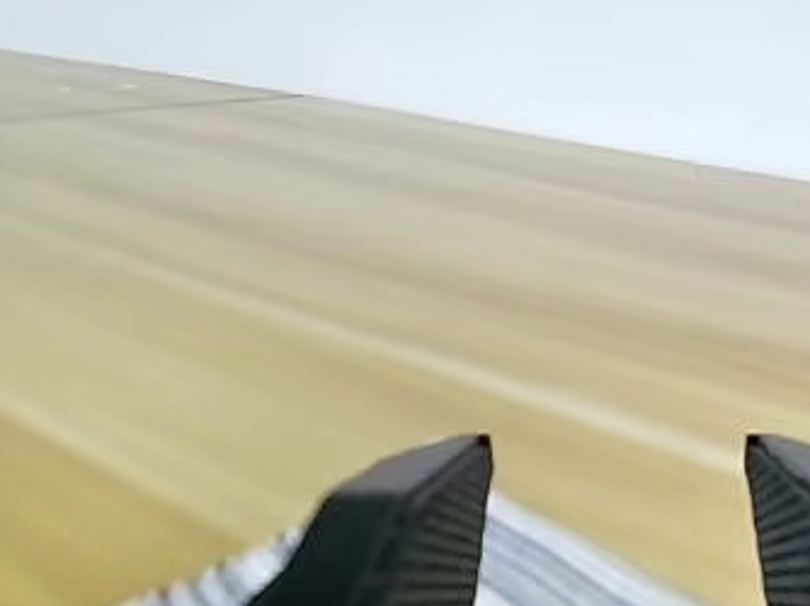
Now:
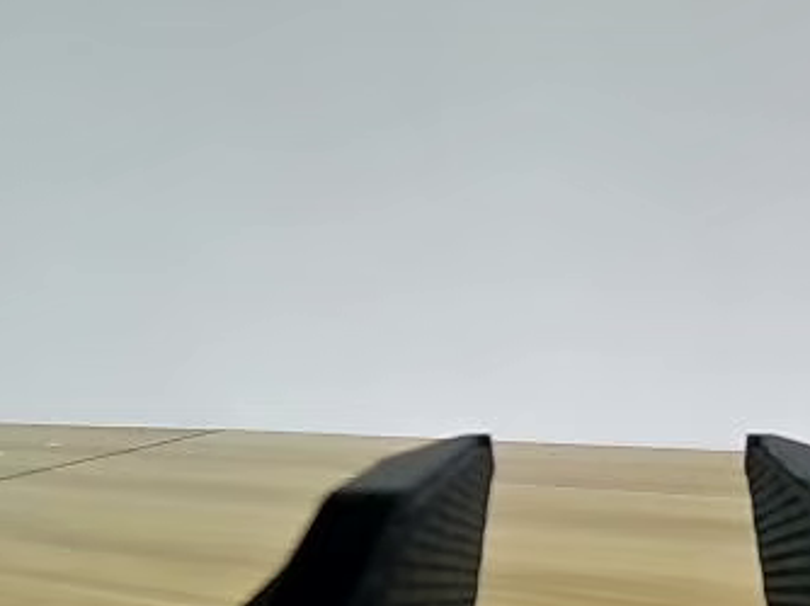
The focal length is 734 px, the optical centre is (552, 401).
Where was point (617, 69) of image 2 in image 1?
out of view
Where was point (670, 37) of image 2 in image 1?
out of view
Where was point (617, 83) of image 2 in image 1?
out of view
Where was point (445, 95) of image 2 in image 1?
out of view
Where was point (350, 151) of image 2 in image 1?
out of view
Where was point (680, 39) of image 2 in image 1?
out of view
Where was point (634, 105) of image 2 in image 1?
out of view
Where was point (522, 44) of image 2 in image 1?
out of view
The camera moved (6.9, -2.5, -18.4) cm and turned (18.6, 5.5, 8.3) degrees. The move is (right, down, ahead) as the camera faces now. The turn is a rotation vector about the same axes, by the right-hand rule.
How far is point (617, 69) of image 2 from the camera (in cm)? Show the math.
In image 1: out of view, so can't triangulate
Depth ≈ 59.9 cm
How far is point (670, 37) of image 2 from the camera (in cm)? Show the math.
In image 1: out of view, so can't triangulate
Depth ≈ 58.4 cm
